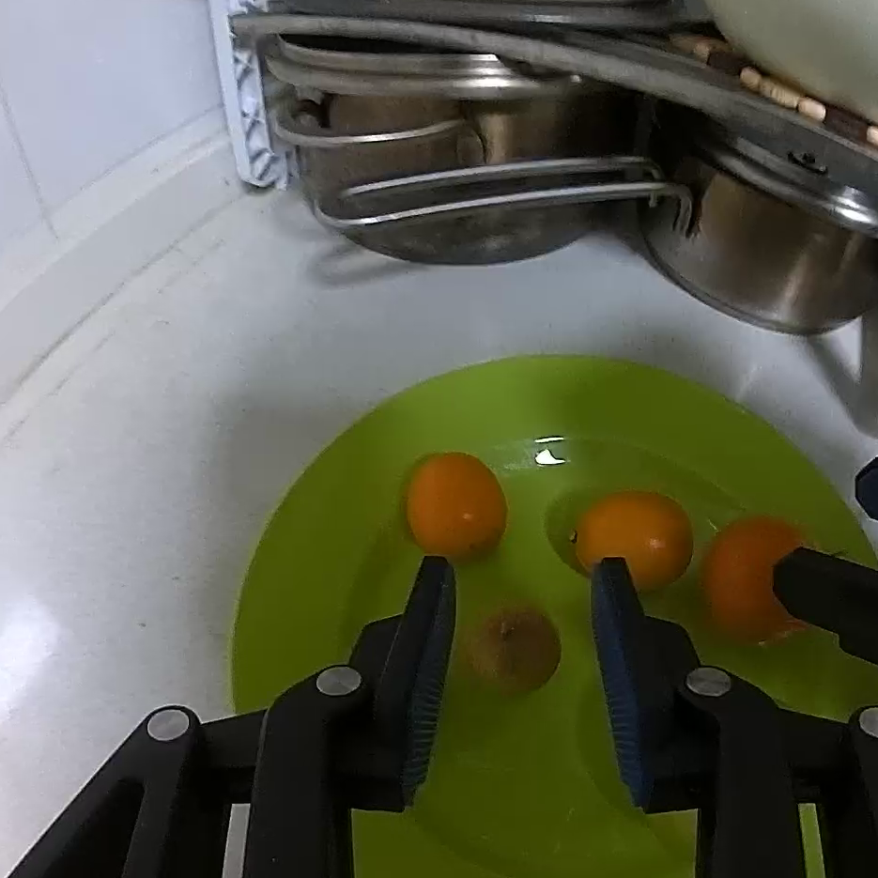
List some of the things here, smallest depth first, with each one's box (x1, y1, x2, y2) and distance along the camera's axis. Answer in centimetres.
orange fruit: [701, 516, 805, 643]; 15.8 cm
orange fruit: [572, 491, 693, 590]; 17.2 cm
orange fruit: [406, 453, 507, 559]; 17.6 cm
stainless steel pot: [269, 39, 678, 264]; 22.5 cm

